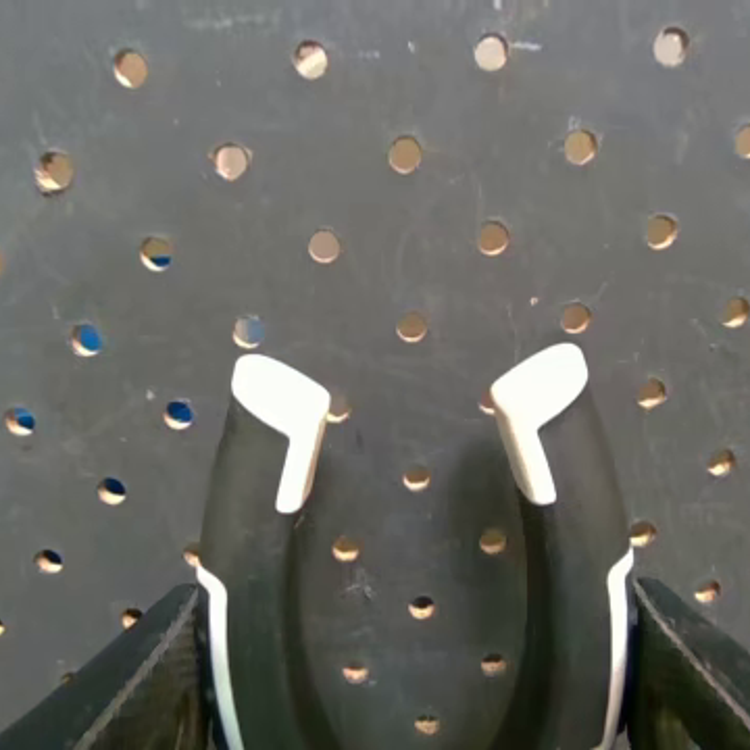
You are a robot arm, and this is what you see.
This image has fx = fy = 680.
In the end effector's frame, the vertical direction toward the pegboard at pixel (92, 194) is up.
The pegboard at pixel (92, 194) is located 0.078 metres from the end effector's fingertips.
